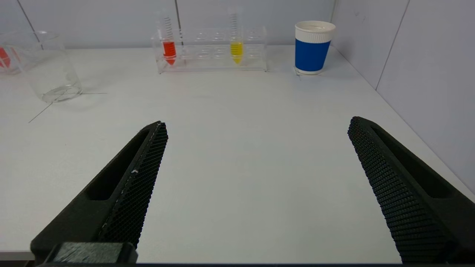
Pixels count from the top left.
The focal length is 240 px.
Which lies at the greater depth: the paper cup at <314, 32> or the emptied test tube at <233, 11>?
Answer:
The emptied test tube
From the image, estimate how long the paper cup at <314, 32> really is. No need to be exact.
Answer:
0.11 m
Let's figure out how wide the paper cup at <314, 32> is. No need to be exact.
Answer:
0.06 m
